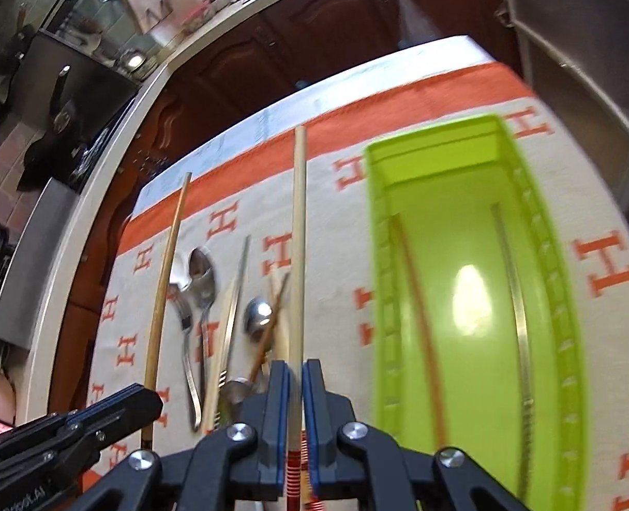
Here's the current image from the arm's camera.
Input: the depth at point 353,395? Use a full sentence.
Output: Point 353,395 lies at roughly 20.2 centimeters from the camera.
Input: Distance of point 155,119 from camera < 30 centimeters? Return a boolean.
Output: false
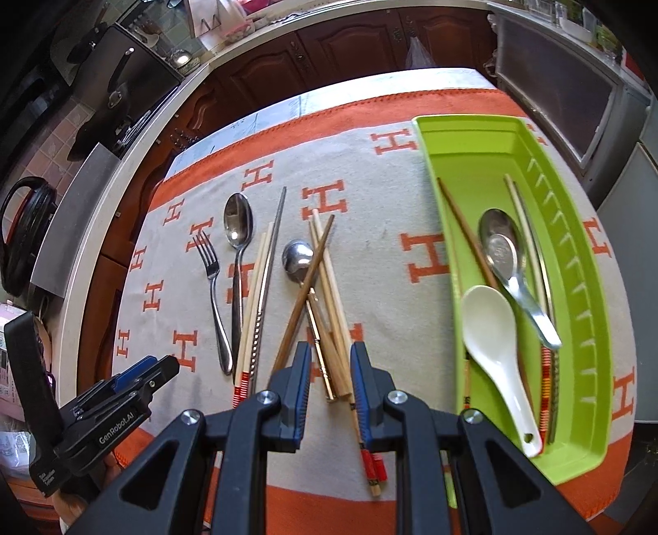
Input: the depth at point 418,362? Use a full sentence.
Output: Point 418,362 lies at roughly 16.3 centimeters from the camera.
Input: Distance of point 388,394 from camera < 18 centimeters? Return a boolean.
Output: true
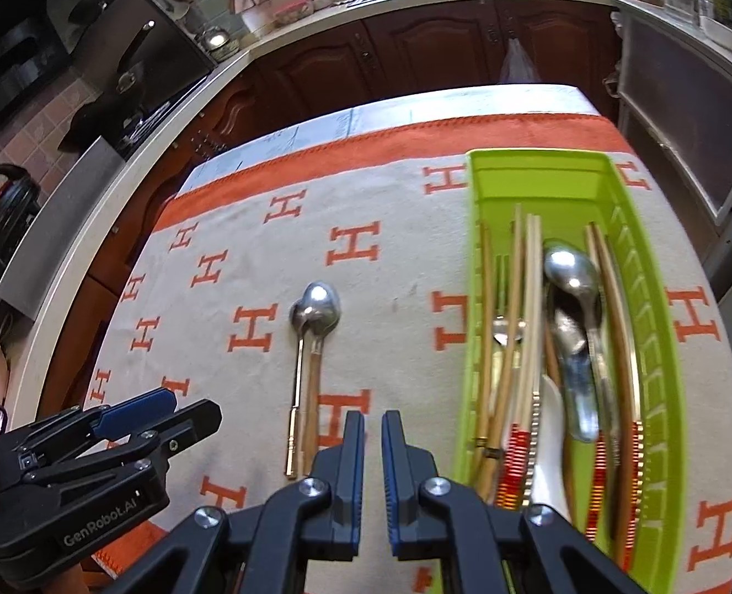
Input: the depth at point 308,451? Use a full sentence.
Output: Point 308,451 lies at roughly 19.8 centimeters from the camera.
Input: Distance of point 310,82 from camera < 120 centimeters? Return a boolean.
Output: true
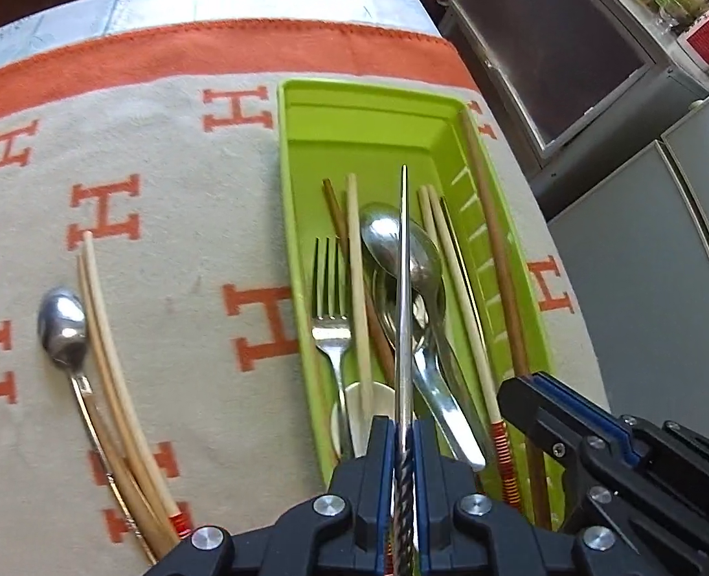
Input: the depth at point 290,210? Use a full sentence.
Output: Point 290,210 lies at roughly 16.5 centimeters from the camera.
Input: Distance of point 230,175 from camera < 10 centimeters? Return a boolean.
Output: false
